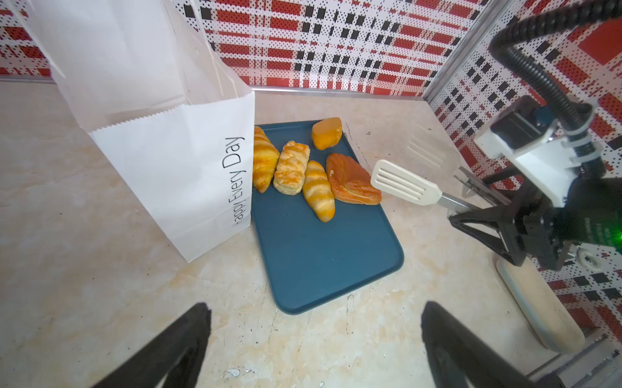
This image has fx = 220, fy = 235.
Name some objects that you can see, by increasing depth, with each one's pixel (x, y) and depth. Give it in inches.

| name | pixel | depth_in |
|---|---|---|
| white paper bag | [150, 89] | 12.7 |
| blue tray | [310, 262] | 15.5 |
| small yellow bread | [289, 174] | 16.6 |
| small yellow bread | [317, 193] | 16.8 |
| small yellow bread | [266, 156] | 16.8 |
| small yellow bread | [327, 133] | 18.8 |

